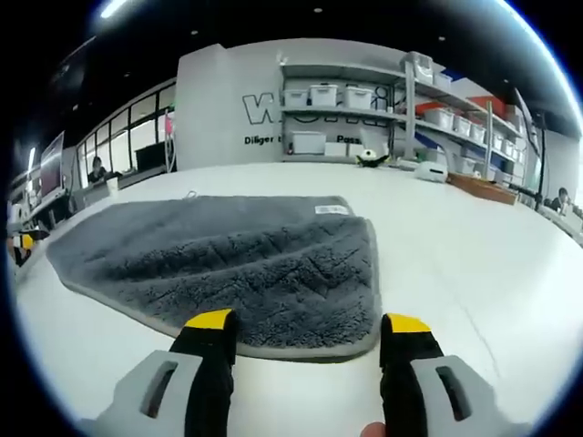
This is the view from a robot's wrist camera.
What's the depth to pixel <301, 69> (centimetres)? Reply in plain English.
Pixel <301, 69> lies at roughly 166.8 centimetres from the camera.

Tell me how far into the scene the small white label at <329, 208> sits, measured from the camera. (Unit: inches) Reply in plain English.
The small white label at <329, 208> lies at roughly 12.0 inches from the camera.

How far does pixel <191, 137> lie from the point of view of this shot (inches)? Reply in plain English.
In this image, the depth of pixel <191, 137> is roughly 90.7 inches.

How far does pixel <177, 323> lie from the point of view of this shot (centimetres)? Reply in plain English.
Seen from the camera, pixel <177, 323> lies at a depth of 10.2 centimetres.

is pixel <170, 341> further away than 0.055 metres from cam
yes

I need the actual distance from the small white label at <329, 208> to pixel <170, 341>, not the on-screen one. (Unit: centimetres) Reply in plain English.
The Euclidean distance from the small white label at <329, 208> to pixel <170, 341> measures 27.3 centimetres.

